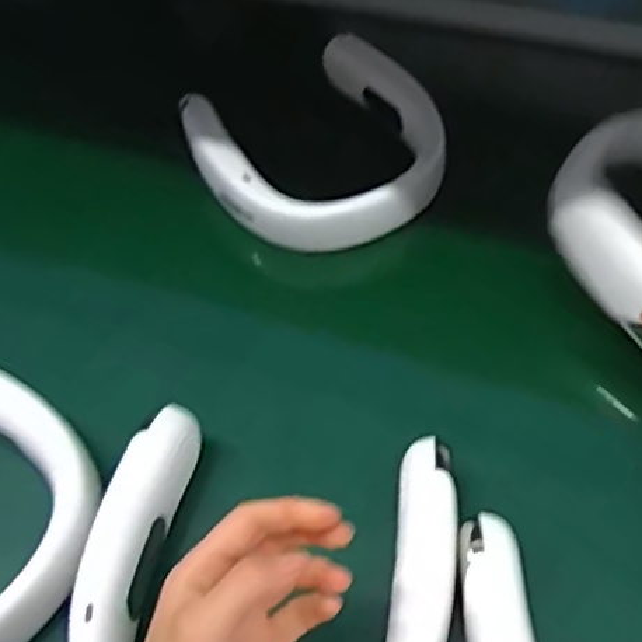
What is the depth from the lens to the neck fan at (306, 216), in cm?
64.9
